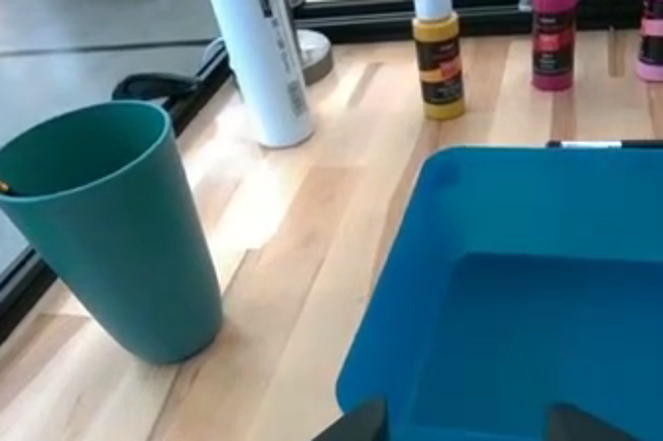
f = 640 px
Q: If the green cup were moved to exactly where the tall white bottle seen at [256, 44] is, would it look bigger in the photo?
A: no
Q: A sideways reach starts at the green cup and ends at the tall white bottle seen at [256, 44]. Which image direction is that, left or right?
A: right
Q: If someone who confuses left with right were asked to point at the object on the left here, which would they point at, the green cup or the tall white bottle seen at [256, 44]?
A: the tall white bottle
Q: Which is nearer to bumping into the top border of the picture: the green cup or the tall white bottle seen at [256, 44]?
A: the tall white bottle
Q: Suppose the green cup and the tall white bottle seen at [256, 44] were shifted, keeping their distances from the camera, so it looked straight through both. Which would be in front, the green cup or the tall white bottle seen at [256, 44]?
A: the green cup
